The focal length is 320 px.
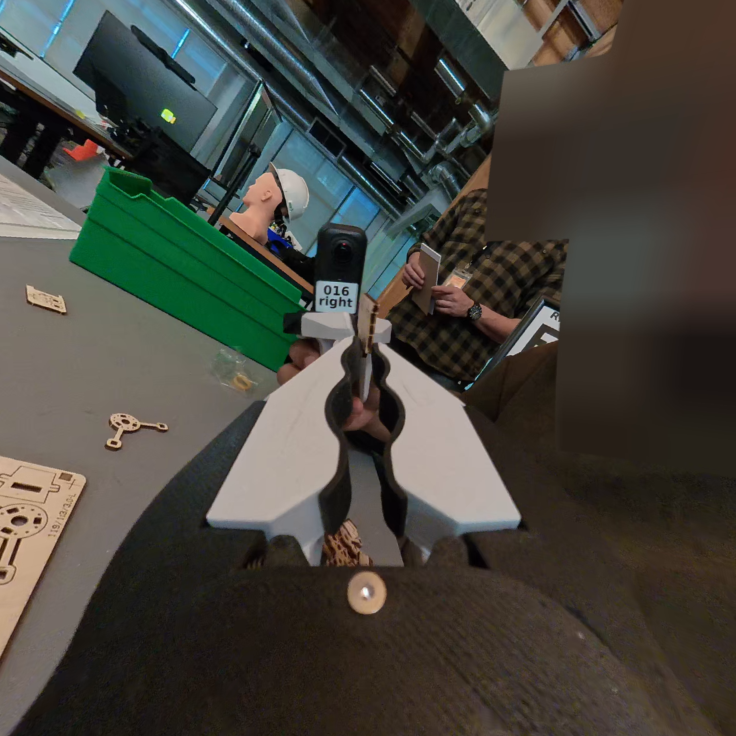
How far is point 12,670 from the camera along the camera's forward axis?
0.096m

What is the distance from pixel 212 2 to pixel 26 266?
6.082 meters

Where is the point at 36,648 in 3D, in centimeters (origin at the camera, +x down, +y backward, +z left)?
(9.0, -10.3, 10.5)

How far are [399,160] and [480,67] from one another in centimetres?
279.7

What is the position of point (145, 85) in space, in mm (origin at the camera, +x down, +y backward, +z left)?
(-3810, -4477, 2999)

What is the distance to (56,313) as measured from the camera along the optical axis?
254 millimetres

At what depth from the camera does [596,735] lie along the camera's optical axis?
3.7 centimetres

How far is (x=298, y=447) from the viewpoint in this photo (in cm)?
8.0

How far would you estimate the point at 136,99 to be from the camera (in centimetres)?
449.3

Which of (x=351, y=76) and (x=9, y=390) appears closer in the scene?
(x=9, y=390)

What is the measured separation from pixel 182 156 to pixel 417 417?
3.366 m

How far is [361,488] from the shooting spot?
34.1 centimetres

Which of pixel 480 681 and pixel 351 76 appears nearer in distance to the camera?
pixel 480 681

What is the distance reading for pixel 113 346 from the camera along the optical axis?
266 mm

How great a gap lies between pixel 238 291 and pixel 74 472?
28.1 centimetres

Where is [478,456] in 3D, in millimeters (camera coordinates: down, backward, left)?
(22, -78, -27)

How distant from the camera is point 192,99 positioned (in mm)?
4653

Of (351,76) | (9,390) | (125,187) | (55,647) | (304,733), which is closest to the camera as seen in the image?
(304,733)

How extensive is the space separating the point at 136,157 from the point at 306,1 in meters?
2.999

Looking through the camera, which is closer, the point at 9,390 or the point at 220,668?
the point at 220,668

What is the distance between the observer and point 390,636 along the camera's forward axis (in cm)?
4.5

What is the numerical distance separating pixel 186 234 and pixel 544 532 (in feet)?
1.353

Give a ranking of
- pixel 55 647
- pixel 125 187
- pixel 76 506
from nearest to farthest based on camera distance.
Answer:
pixel 55 647, pixel 76 506, pixel 125 187
